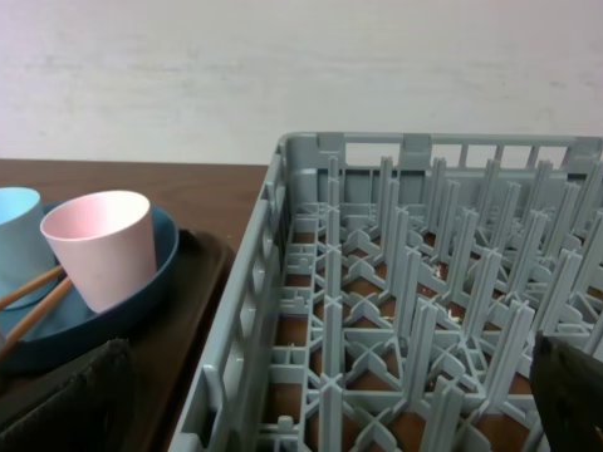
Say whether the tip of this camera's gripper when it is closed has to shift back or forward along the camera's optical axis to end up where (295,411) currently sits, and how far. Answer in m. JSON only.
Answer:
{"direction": "forward", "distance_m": 0.168}

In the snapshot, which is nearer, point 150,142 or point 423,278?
point 423,278

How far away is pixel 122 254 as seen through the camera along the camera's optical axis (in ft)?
1.000

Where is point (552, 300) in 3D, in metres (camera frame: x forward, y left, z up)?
(0.287, -0.184, -0.055)

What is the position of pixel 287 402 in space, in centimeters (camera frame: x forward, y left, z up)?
(26.9, 0.9, -11.6)

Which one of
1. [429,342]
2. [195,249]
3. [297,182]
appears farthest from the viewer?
[297,182]

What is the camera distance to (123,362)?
9.4cm

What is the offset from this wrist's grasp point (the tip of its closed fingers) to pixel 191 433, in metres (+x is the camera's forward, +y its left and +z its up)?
(0.060, 0.046, -0.043)

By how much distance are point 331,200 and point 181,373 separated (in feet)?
0.725

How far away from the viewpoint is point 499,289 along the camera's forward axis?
0.349 m

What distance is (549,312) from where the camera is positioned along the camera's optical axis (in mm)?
293

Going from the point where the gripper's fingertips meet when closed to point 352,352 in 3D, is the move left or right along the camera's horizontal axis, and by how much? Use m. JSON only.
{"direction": "right", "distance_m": 0.032}

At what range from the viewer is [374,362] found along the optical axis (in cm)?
28.2

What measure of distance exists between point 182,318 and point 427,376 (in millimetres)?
195

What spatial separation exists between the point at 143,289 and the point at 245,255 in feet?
0.326

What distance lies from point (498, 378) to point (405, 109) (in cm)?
39.8

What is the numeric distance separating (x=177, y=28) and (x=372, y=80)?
0.862 feet

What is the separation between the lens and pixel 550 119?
21.08 inches

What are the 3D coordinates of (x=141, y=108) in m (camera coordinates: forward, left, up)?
(0.594, 0.228, 0.168)

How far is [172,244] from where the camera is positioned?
355 mm

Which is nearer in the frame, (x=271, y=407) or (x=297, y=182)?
(x=271, y=407)

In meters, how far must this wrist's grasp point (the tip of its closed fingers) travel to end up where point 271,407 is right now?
0.191

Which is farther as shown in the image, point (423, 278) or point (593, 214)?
point (593, 214)

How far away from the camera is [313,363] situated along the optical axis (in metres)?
0.290

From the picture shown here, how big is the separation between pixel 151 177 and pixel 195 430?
480mm

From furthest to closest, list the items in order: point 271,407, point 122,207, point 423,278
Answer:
point 423,278 > point 122,207 > point 271,407

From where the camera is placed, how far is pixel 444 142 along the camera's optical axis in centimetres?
42.8
